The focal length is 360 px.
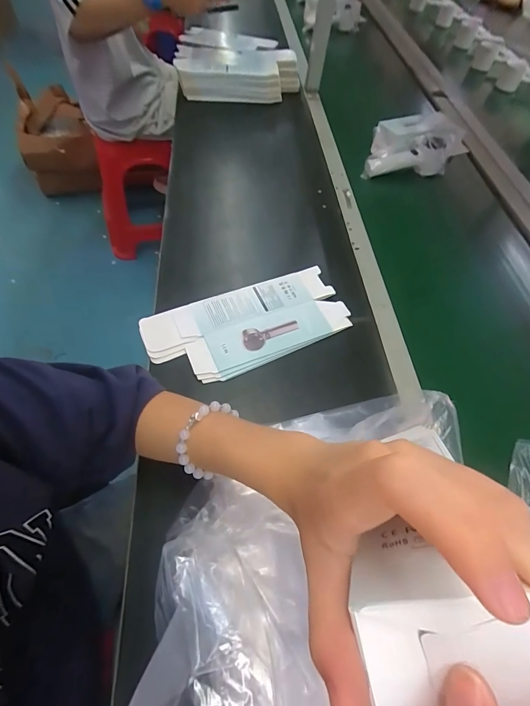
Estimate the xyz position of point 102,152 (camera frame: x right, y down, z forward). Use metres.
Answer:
(-0.512, -0.632, 1.128)

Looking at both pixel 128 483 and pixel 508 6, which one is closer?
pixel 128 483

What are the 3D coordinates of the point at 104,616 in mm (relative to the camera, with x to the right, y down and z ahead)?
(-199, 327, 444)

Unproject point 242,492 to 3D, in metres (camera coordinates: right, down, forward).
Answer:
(-0.023, 0.138, 0.352)

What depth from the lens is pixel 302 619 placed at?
0.297 meters

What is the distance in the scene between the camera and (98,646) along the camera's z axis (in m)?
0.418

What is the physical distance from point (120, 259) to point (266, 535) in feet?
4.256

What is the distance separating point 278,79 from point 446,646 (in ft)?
3.110

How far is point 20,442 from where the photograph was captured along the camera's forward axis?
9.39 inches

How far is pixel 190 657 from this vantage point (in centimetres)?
28.5

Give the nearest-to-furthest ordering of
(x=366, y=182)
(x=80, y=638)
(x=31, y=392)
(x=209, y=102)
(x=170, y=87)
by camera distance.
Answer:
(x=31, y=392) → (x=80, y=638) → (x=366, y=182) → (x=209, y=102) → (x=170, y=87)

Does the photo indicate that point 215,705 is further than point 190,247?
No

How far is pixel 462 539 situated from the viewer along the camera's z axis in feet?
0.297

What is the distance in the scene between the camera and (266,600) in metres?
0.308

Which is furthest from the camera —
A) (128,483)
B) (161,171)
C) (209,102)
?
(161,171)

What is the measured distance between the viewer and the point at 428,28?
48.77 inches

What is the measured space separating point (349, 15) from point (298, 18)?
269mm

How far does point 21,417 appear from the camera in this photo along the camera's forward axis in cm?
24.1

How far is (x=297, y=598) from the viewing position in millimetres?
306

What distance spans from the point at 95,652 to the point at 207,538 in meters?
0.234

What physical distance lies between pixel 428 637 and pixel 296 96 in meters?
0.993

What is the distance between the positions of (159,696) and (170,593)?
0.202ft

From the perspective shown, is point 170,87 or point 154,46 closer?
point 170,87
